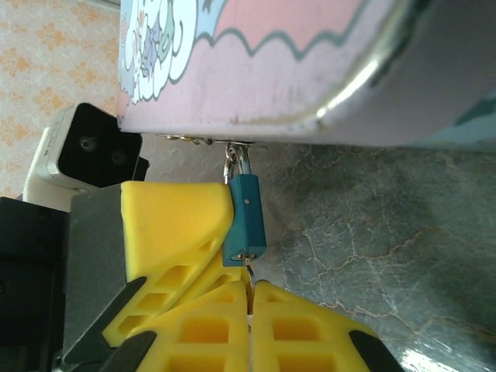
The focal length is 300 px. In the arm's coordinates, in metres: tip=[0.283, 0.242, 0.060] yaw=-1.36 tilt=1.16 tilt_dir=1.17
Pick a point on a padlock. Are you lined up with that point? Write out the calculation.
Padlock: pixel (245, 242)
Spot straight below the gripper: (356, 282)
Error right in the picture ~ 0.000 m
Error up in the picture ~ 0.017 m
Picture right, in the arm's axes = (cos(yaw), sin(yaw)) = (cos(-1.36), sin(-1.36)) = (0.209, -0.978)
Picture up, in the arm's axes = (-sin(yaw), cos(yaw)) = (0.978, 0.209)
Move = error right * picture right + error up * picture up = 0.000 * (0.209, -0.978) + 0.017 * (0.978, 0.209) = (0.017, 0.004) m
New position = tip + move = (0.283, 0.242) + (0.017, 0.004) = (0.300, 0.246) m
Distance to move = sqrt(0.017**2 + 0.004**2) = 0.017 m
Lined up (within 0.02 m)? 0.017 < 0.02, so yes
